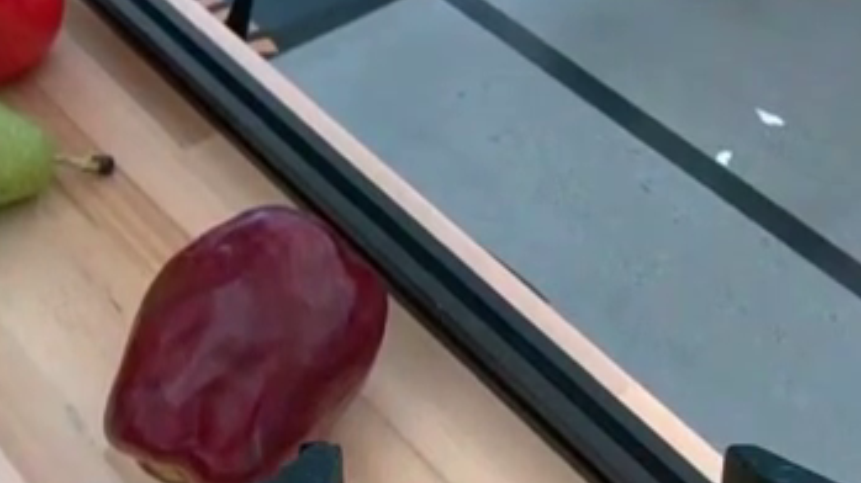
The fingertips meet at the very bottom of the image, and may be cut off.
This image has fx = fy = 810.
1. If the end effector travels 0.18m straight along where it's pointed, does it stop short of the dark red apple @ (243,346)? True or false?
False
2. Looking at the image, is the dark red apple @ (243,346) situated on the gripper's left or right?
Left
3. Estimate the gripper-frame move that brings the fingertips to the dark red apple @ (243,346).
Left 0.071m, then down 0.021m, then forward 0.100m
